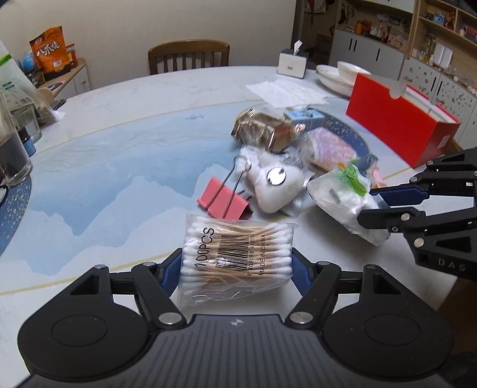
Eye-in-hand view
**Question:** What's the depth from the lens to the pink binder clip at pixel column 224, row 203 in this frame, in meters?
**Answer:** Somewhere near 0.222 m.

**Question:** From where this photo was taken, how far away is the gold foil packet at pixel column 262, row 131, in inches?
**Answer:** Approximately 11.4 in.

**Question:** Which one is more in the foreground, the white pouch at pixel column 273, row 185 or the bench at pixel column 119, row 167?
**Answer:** the white pouch

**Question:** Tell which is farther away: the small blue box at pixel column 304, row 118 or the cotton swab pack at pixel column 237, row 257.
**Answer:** The small blue box is more distant.

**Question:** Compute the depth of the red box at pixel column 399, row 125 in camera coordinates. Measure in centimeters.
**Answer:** Maybe 32.9 cm.

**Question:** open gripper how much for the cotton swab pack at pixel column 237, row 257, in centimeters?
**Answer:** Best guess: 6.8 cm.

